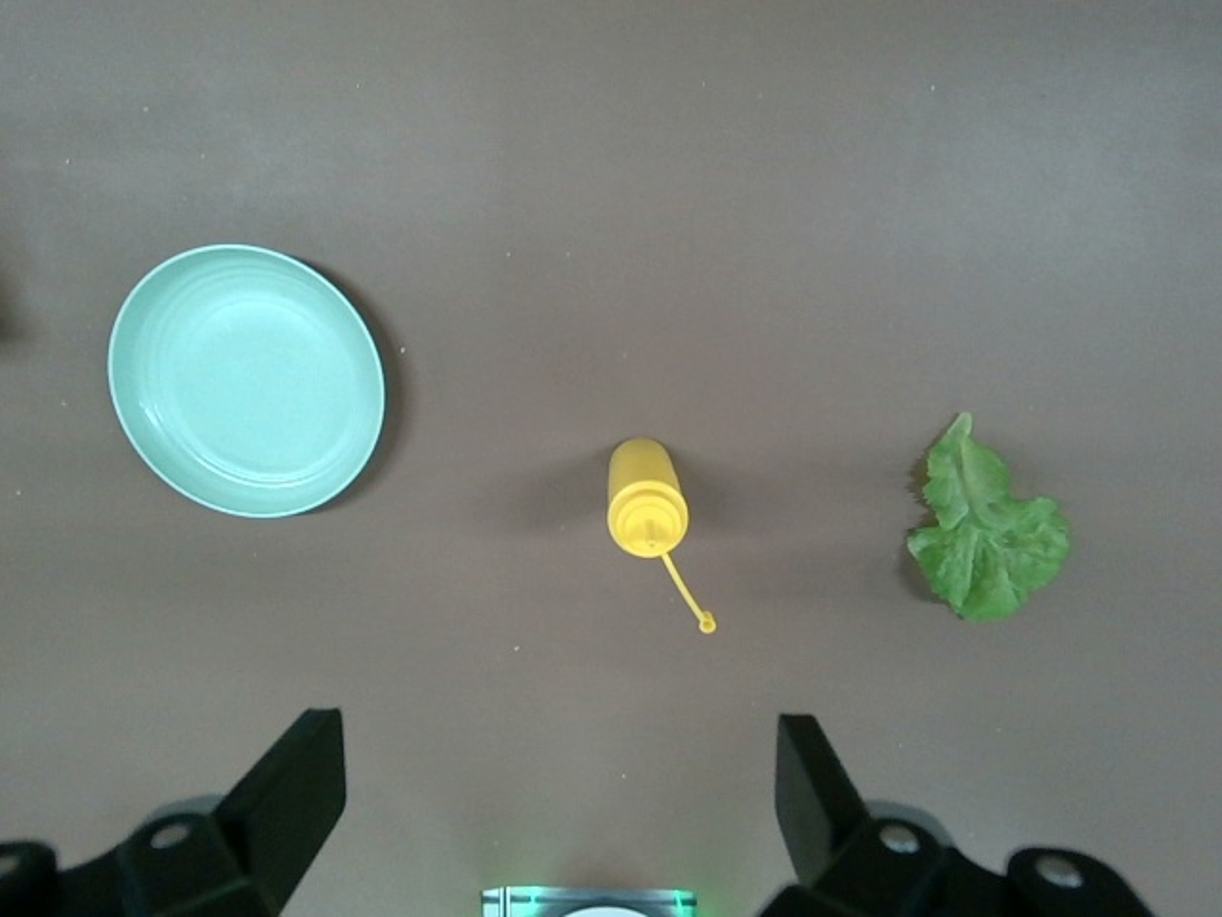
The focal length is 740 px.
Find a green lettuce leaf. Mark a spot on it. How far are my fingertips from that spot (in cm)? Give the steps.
Where the fingertips would meet: at (567, 730), depth: about 16.4 cm
Green lettuce leaf: at (995, 545), depth: about 57.3 cm
Forward = object depth - fingertip depth = 57.3 - 16.4 = 40.9 cm
Right of the fingertips: about 30.7 cm
Down from the fingertips: about 0.6 cm
Distance = sqrt(forward^2 + right^2 + down^2) = sqrt(40.9^2 + 30.7^2 + 0.6^2) = 51.1 cm
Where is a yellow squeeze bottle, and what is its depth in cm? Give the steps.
Location: (646, 507)
Edge pixels: (623, 548), (685, 533)
Apparent span = sqrt((685 - 623)^2 + (548 - 533)^2) = 64 px
Real span: about 3.7 cm
Depth = focal length * real span / apparent span = 740 * 3.7 / 64 = 42.8 cm
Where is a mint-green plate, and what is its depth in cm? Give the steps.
Location: (249, 386)
Edge pixels: (119, 317), (374, 445)
Apparent span = sqrt((374 - 119)^2 + (445 - 317)^2) = 285 px
Real span: about 19.8 cm
Depth = focal length * real span / apparent span = 740 * 19.8 / 285 = 51.4 cm
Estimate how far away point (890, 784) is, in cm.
64.4
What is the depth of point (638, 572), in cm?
59.4
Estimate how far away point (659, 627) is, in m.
0.606
